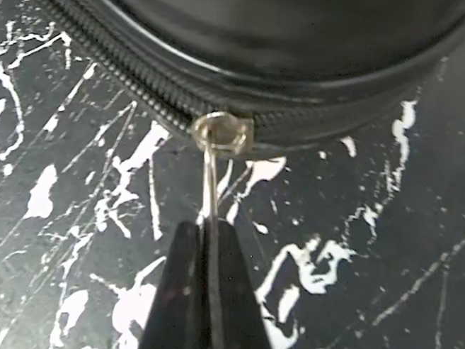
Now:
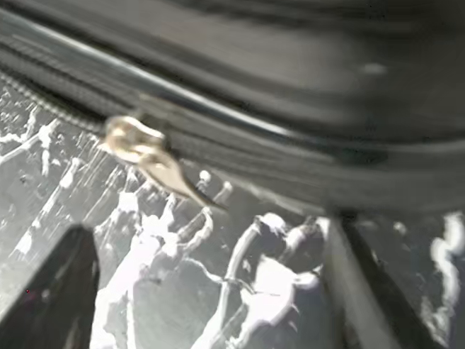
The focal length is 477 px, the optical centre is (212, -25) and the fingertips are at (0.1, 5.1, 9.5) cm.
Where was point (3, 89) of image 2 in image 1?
out of view
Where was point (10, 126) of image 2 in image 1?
[31, 28]
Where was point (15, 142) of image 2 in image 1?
[37, 40]
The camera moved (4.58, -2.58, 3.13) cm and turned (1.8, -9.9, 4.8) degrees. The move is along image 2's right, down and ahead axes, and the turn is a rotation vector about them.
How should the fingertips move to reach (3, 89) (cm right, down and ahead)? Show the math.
In image 1: out of view, so can't triangulate
Depth by eye ~ 22.3 cm
Right of the camera ~ -9.7 cm
Down from the camera ~ 4.9 cm
From the fingertips = (right, down, depth) - fingertips = (-9.7, 4.9, 22.3) - (0.1, 5.1, 9.5) = (-9.8, -0.2, 12.8) cm
Between the fingers? no
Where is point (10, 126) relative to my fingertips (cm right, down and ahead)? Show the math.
In image 1: (31, 28)
Lens distortion: small
Without the rotation = (31, 28) rotated by (-1.8, 9.9, -4.8) degrees = (125, 51)
Disparity in x = 125 - 10 = 115 px
Pixels from centre = 125 - 212 = -87 px
Depth = (focal length * move right - pixels from centre * move ahead) / disparity = (477 * 4.58 - (-87) * 3.13) / 115 = (2184.66 - (-272.31)) / 115 = 2456.97 / 115 = 21.4 cm
Right of the camera ~ -9.0 cm
Down from the camera ~ 6.3 cm
From the fingertips = (right, down, depth) - fingertips = (-9.0, 6.3, 21.4) - (0.1, 5.1, 9.5) = (-9.1, 1.2, 11.9) cm
Between the fingers? no
